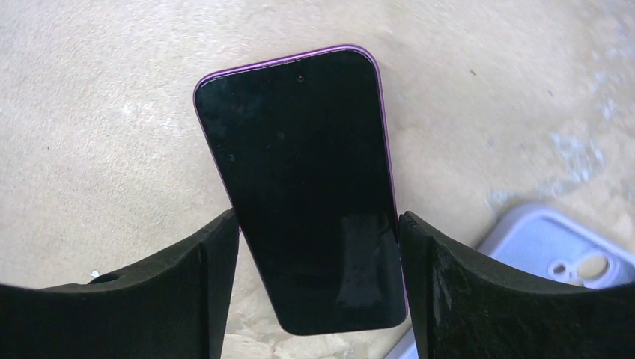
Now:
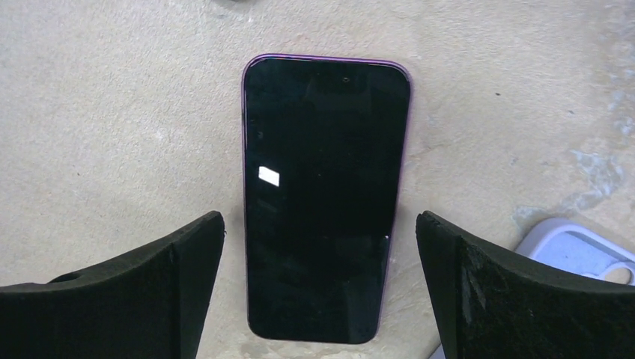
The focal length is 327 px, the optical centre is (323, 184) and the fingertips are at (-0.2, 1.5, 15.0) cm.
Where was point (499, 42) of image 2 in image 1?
[475, 17]
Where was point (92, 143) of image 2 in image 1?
[60, 117]
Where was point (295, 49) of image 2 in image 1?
[261, 22]
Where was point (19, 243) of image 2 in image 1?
out of view
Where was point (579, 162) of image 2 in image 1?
[557, 146]
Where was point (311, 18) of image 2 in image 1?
out of view
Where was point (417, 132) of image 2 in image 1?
[388, 111]
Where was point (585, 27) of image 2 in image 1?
[566, 1]
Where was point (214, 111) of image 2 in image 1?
[181, 85]
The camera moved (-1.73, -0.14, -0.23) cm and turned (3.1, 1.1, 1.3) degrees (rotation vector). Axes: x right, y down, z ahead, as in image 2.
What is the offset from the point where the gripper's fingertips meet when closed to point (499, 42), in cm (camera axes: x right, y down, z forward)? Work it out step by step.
Match in image 1: (475, 17)
Lens distortion: small
Corrected for the turn = (475, 17) rotated by (-3.1, -1.1, -1.3) degrees = (460, 37)
Parallax in x = 460 - 499 = -39 px
Pixels from centre = 460 - 323 = 137 px
Depth = (focal length × move right - pixels from centre × move ahead) / parallax = (327 × (-1.73) - 137 × (-0.23)) / (-39) = (-565.71 - (-31.51)) / (-39) = -534.2 / (-39) = 13.7 cm
Right of the camera ≈ 7.5 cm
Down from the camera ≈ -6.1 cm
Offset = (right, down, depth) - fingertips = (7.5, -6.1, 13.7) - (-0.2, 1.5, 15.0) = (7.7, -7.6, -1.3) cm
Between the fingers? no
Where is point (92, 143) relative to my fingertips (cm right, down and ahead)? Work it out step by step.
Match in image 1: (60, 117)
Lens distortion: small
Corrected for the turn = (60, 117) rotated by (-3.1, -1.1, -1.3) degrees = (51, 140)
Parallax in x = 51 - 92 = -41 px
Pixels from centre = 51 - 323 = -272 px
Depth = (focal length × move right - pixels from centre × move ahead) / parallax = (327 × (-1.73) - (-272) × (-0.23)) / (-41) = (-565.71 - 62.56) / (-41) = -628.27 / (-41) = 15.3 cm
Right of the camera ≈ -11.0 cm
Down from the camera ≈ -2.0 cm
Offset = (right, down, depth) - fingertips = (-11.0, -2.0, 15.3) - (-0.2, 1.5, 15.0) = (-10.8, -3.5, 0.3) cm
Between the fingers? no
